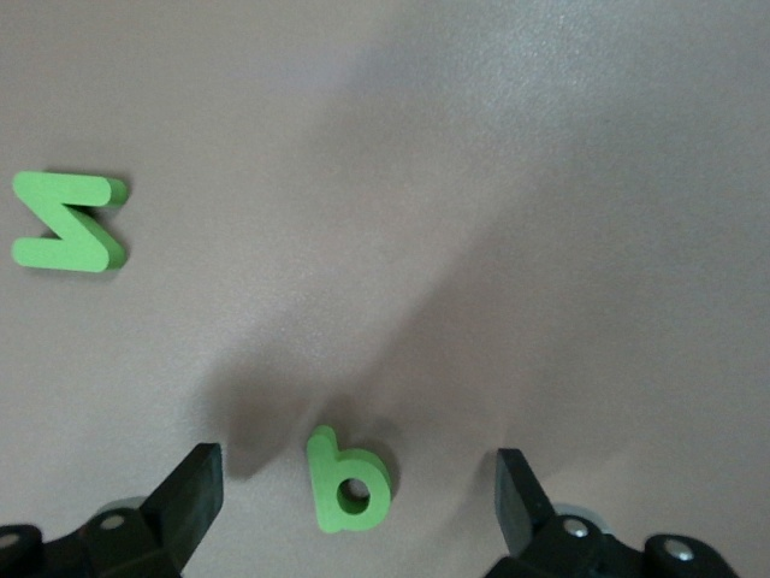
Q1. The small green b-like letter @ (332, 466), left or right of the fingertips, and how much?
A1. 0.3 inches left

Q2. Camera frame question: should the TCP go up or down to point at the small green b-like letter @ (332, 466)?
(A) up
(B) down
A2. (A)

